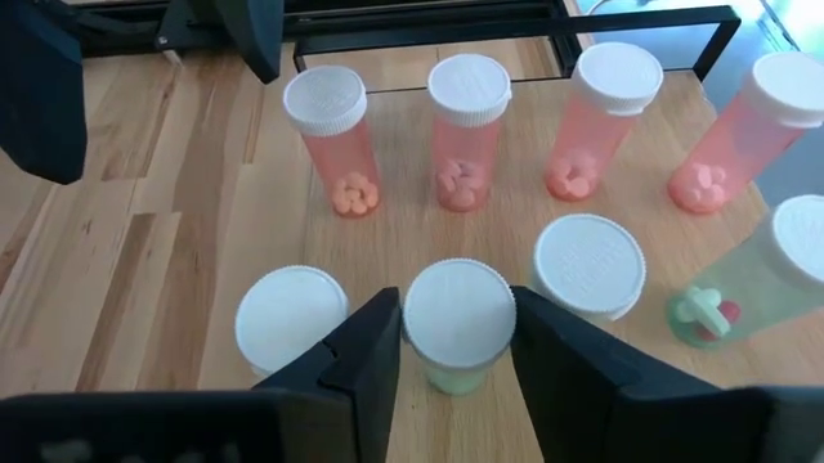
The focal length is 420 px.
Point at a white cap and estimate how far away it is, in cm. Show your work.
Pixel: (468, 84)
Edge pixels: (429, 90), (510, 90)
Span in pixels = 510 − 429 = 81 px
Real span ≈ 2.5 cm
Distance from the camera = focal length × real span ÷ span in pixels = 420 × 2.5 ÷ 81 = 13.0 cm
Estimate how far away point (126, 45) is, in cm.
46.6
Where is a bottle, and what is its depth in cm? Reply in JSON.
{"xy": [619, 72], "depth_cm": 13.2}
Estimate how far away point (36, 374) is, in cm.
30.0
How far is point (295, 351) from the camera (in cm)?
9.2
